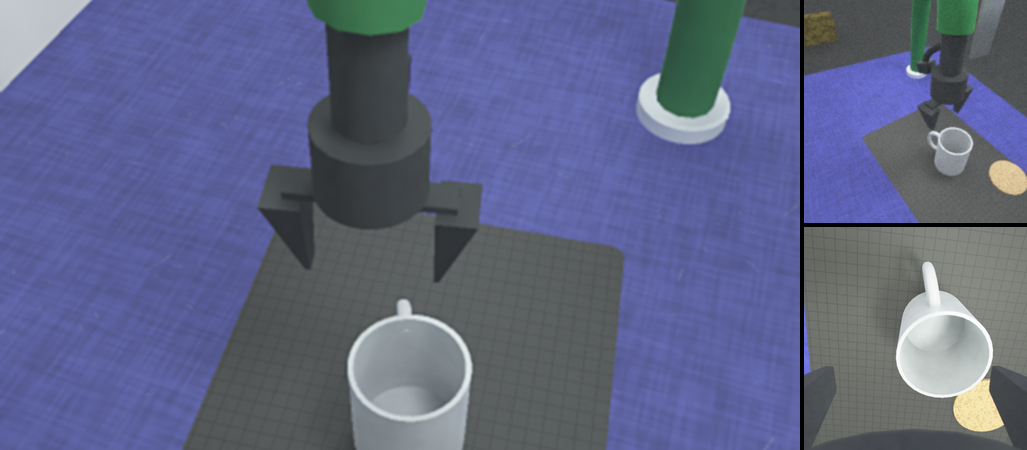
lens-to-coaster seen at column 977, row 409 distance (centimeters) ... 33
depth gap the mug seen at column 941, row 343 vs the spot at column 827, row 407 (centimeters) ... 18
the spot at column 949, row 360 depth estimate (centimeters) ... 26
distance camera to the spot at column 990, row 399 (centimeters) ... 32
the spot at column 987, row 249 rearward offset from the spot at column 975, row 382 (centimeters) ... 5
